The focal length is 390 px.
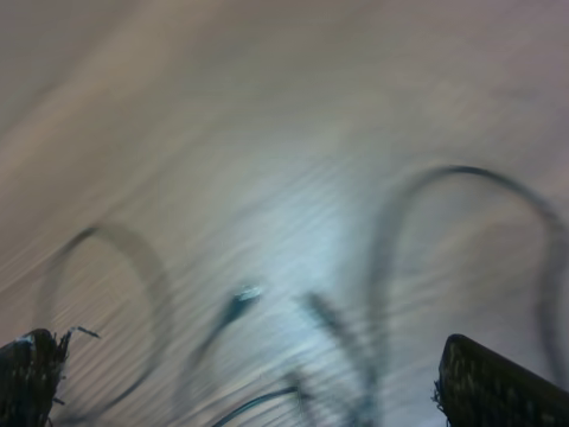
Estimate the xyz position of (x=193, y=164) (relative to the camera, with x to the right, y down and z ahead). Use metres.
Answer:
(-0.087, -0.047, 0.361)

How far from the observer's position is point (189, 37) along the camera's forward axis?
0.374 m

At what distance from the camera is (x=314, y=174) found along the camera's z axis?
33.2 cm

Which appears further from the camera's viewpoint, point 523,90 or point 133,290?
point 133,290

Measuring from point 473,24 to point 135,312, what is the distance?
0.385 meters

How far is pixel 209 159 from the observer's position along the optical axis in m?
0.357

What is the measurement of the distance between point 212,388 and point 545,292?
0.896 ft

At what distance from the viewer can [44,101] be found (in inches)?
16.28

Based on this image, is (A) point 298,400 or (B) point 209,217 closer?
(A) point 298,400

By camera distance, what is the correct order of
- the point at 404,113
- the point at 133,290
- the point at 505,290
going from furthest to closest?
the point at 133,290 > the point at 404,113 > the point at 505,290

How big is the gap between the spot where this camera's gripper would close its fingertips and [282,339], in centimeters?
24.3

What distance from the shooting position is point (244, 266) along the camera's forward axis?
0.340 meters

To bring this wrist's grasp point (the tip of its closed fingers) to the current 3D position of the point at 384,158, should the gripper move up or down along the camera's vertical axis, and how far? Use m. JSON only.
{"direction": "up", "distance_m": 0.079}

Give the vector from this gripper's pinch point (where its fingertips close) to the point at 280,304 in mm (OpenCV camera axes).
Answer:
(3, 43, 235)

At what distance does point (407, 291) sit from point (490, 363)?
0.233 m

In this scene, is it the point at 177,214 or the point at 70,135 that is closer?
the point at 177,214

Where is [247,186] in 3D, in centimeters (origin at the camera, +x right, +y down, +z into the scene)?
(-3.4, -2.4, 34.6)

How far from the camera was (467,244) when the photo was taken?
0.981ft

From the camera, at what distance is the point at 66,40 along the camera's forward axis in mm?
391

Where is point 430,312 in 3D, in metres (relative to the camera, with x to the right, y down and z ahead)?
(0.111, 0.075, 0.301)

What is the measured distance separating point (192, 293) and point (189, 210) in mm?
77

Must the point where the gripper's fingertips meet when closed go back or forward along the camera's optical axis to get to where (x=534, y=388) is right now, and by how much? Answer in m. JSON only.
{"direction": "back", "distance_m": 0.024}

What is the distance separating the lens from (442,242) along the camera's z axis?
0.303 m

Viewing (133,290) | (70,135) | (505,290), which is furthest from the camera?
(70,135)

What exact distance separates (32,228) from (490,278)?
444mm

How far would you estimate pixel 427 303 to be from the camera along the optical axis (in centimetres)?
30.2

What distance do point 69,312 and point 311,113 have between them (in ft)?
1.030
